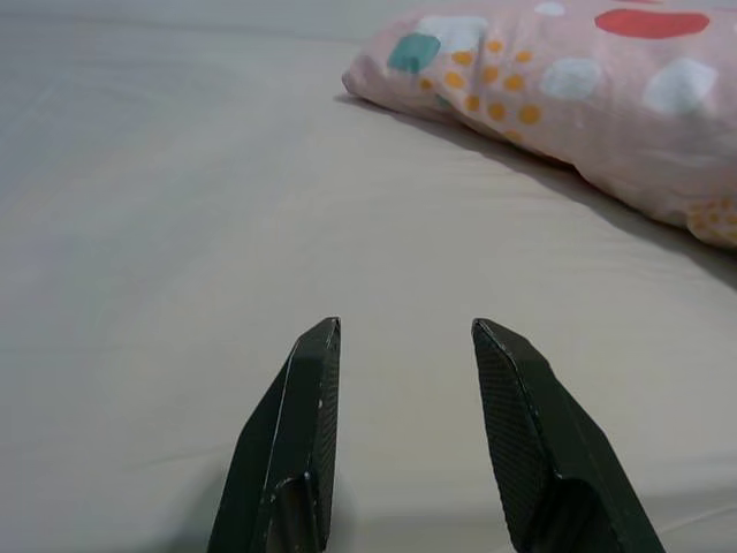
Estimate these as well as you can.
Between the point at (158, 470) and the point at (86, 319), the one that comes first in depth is the point at (158, 470).
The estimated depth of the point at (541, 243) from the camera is 33 cm.
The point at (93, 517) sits 18 cm from the camera.
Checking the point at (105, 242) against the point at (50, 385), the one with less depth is the point at (50, 385).
